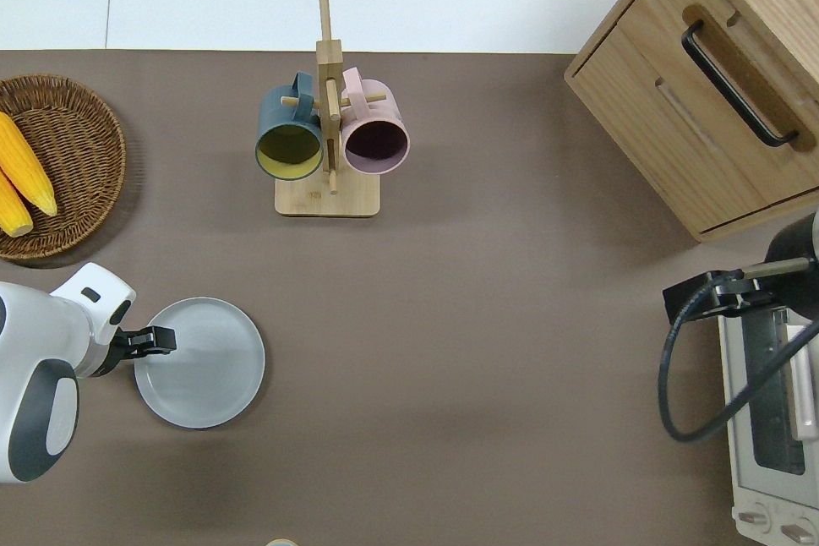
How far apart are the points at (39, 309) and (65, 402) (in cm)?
8.9
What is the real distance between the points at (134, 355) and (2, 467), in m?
0.254
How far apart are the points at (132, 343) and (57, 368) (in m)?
0.188
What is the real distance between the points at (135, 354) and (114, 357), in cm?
6.1
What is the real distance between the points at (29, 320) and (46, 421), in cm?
8.9
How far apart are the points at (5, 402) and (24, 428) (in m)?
0.027
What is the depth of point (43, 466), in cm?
52.4
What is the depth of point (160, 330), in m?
0.738
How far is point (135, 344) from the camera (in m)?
0.729
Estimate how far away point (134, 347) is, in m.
0.724
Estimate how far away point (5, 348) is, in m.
0.487
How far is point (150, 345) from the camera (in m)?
0.718
